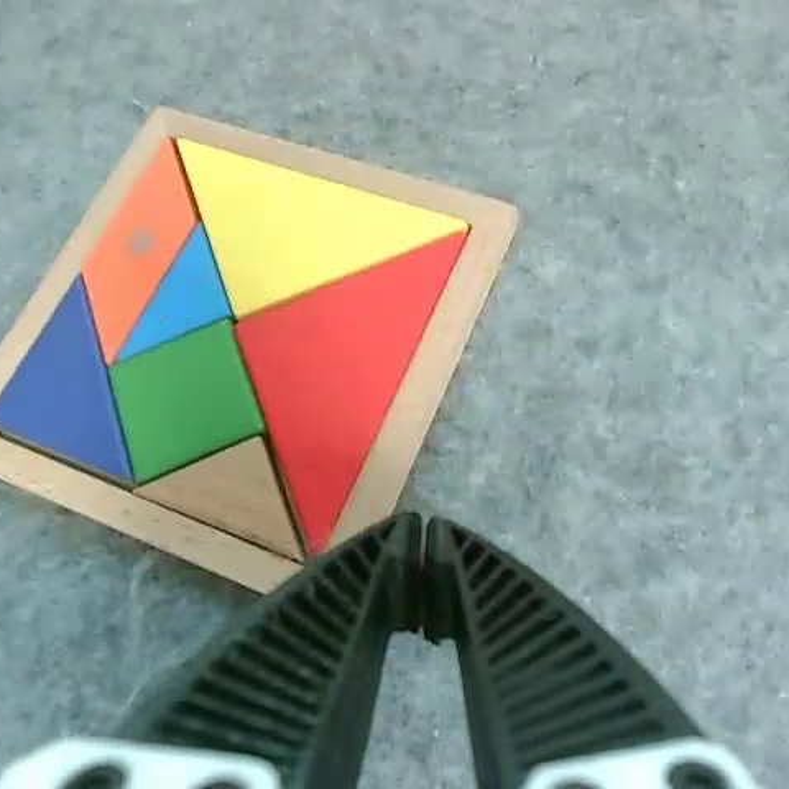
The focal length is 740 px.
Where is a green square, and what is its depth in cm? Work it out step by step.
Location: (183, 393)
Edges: (123, 425), (248, 375)
Size in pixels = √((248 − 123)² + (425 − 375)²) = 135 px
Physical size ≈ 3.5 cm
Distance from the camera = focal length × physical size ÷ size in pixels = 740 × 3.5 ÷ 135 = 19.2 cm
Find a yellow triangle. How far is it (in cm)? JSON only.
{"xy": [290, 230], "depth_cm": 21.1}
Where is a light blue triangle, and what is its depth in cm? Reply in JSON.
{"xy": [188, 303], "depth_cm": 20.5}
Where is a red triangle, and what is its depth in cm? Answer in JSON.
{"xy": [329, 352], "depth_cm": 19.6}
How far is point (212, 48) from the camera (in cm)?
25.5
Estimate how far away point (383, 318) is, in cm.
19.8
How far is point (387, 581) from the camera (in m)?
0.11
